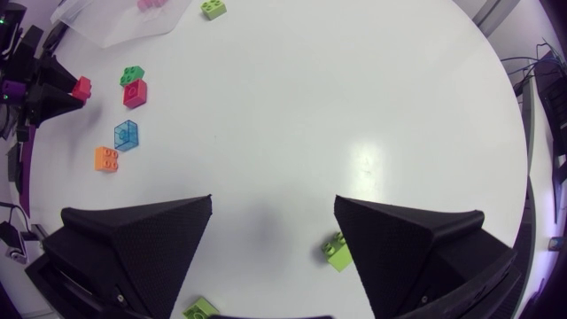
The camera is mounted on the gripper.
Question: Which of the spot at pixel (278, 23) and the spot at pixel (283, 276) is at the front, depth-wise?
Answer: the spot at pixel (283, 276)

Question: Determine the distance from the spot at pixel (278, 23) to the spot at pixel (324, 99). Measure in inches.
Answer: 5.5 in

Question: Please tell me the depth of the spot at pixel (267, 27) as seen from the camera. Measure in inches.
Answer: 10.0 in

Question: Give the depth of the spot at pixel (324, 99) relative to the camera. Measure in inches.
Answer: 8.8 in

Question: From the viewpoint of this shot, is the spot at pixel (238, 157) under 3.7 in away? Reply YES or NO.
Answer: NO

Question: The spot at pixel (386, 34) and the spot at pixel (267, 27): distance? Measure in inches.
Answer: 7.3 in

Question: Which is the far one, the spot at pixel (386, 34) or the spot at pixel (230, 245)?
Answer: the spot at pixel (386, 34)

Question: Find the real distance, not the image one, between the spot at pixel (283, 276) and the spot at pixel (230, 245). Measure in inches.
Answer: 2.6 in

